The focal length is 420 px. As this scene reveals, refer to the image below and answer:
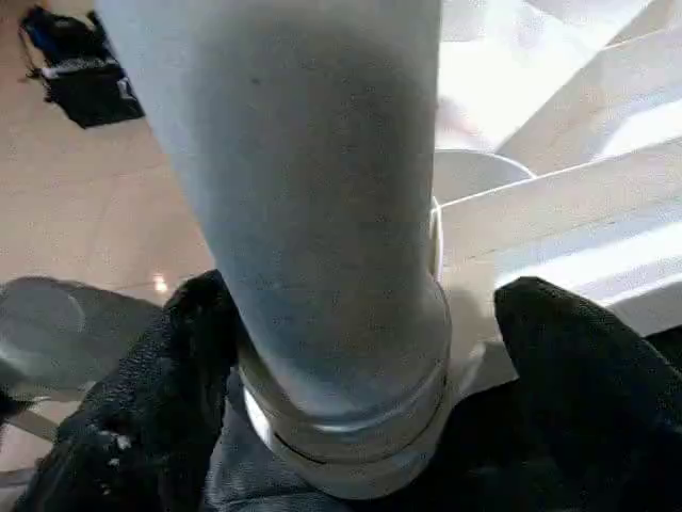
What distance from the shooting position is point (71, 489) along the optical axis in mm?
55

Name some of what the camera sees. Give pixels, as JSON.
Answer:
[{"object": "leg", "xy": [321, 213]}]
